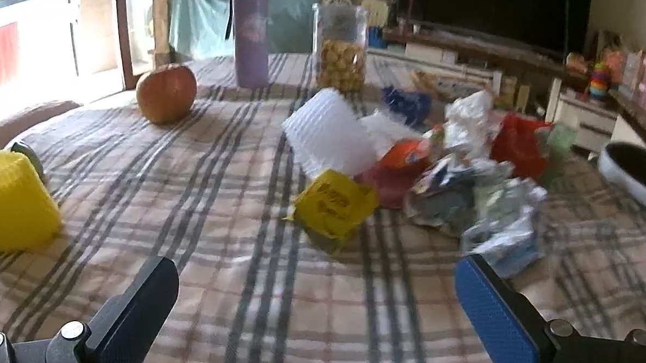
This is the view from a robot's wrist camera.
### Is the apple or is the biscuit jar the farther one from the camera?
The biscuit jar

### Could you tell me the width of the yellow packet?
4.3 centimeters

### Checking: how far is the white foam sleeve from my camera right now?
27.5 centimeters

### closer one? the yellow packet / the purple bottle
The yellow packet

